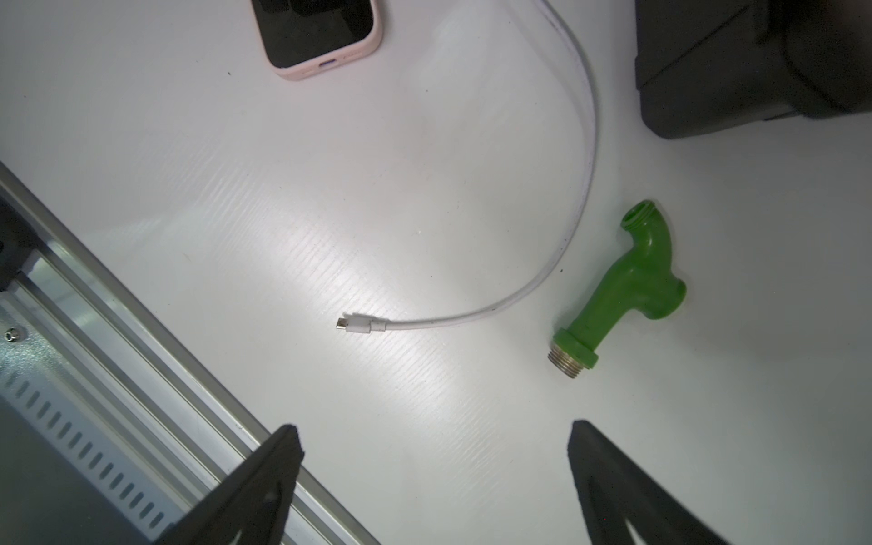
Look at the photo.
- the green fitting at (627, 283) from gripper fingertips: 5.8 inches.
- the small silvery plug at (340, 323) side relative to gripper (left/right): Left.
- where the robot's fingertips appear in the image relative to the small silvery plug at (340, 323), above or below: Below.
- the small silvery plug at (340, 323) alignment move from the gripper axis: Left by 2.6 inches, down by 1.6 inches.
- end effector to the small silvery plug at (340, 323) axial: 4.4 inches.
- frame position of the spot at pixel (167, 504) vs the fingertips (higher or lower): Lower.
